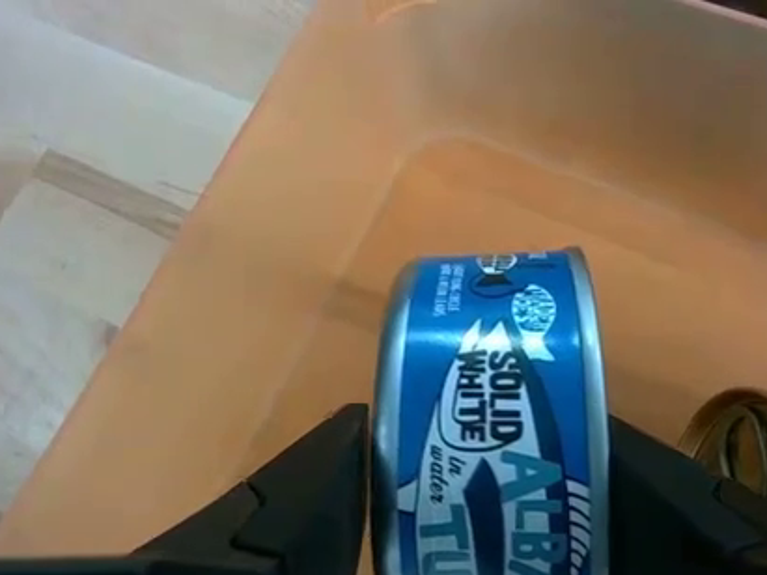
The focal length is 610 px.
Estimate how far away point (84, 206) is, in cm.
20.6
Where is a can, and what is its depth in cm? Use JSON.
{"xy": [489, 413], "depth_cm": 8.6}
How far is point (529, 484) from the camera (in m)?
0.08
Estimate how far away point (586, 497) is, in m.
0.08
